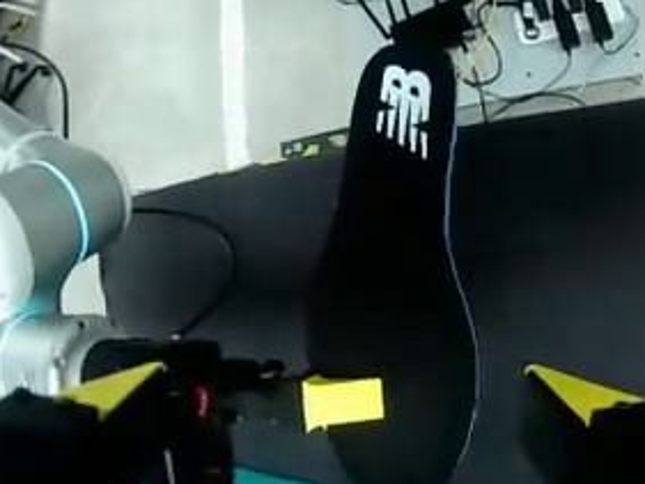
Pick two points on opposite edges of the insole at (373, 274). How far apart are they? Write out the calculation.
True span ≈ 7.3 cm
Edges: (316, 279), (453, 268)
Span in pixels = sqrt((453 - 316)^2 + (279 - 268)^2) = 137 px
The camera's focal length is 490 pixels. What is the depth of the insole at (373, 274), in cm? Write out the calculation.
Depth = focal length * true span / span in pixels = 490 * 7.3 / 137 = 26.1 cm
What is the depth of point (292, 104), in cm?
150.6
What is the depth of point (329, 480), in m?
0.54
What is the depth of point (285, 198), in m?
0.58
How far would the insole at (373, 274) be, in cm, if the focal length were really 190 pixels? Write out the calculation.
Depth = focal length * true span / span in pixels = 190 * 7.3 / 137 = 10.1 cm
